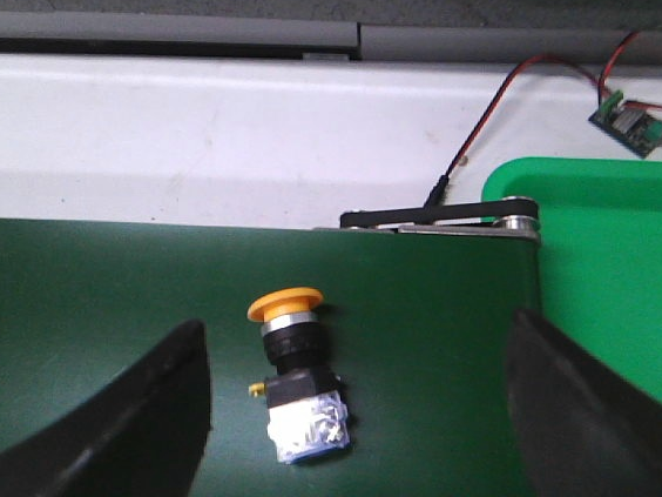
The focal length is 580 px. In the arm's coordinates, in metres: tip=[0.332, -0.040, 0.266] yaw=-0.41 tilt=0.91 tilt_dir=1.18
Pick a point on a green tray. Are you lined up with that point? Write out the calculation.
Green tray: pixel (639, 286)
Going straight down, the gripper lands at: (378, 474)
Error right in the image ≈ 0.170 m
Error up in the image ≈ 0.115 m
Image right, in the arm's axes = (cos(yaw), sin(yaw)) = (cos(-0.41), sin(-0.41)) = (0.917, -0.399)
Image up, in the arm's axes = (-sin(yaw), cos(yaw)) = (0.399, 0.917)
Move = error right × image right + error up × image up = 0.170 × (0.917, -0.399) + 0.115 × (0.399, 0.917) = (0.202, 0.038) m
Target = tip + move = (0.332, -0.040) + (0.202, 0.038) = (0.534, -0.002) m
Length of the move = √(0.202² + 0.038²) = 0.206 m
Lined up (within 0.02 m)? 0.206 ≥ 0.02, so no
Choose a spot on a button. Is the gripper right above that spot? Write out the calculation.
Button: pixel (294, 373)
Going straight down, the gripper lands at: (378, 474)
Error right in the image ≈ -0.038 m
Error up in the image ≈ 0.042 m
Image right, in the arm's axes = (cos(yaw), sin(yaw)) = (cos(-0.41), sin(-0.41)) = (0.917, -0.399)
Image up, in the arm's axes = (-sin(yaw), cos(yaw)) = (0.399, 0.917)
Move = error right × image right + error up × image up = -0.038 × (0.917, -0.399) + 0.042 × (0.399, 0.917) = (-0.018, 0.054) m
Target = tip + move = (0.332, -0.040) + (-0.018, 0.054) = (0.314, 0.014) m
Length of the move = √((-0.018)² + 0.054²) = 0.057 m
Lined up (within 0.02 m)? 0.057 ≥ 0.02, so no
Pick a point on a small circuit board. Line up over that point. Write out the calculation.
Small circuit board: pixel (623, 123)
Going straight down, the gripper lands at: (378, 474)
Error right in the image ≈ 0.186 m
Error up in the image ≈ 0.237 m
Image right, in the arm's axes = (cos(yaw), sin(yaw)) = (cos(-0.41), sin(-0.41)) = (0.917, -0.399)
Image up, in the arm's axes = (-sin(yaw), cos(yaw)) = (0.399, 0.917)
Move = error right × image right + error up × image up = 0.186 × (0.917, -0.399) + 0.237 × (0.399, 0.917) = (0.265, 0.143) m
Target = tip + move = (0.332, -0.040) + (0.265, 0.143) = (0.597, 0.103) m
Length of the move = √(0.265² + 0.143²) = 0.301 m
Lined up to begin with (within 0.02 m)? 0.301 ≥ 0.02, so no
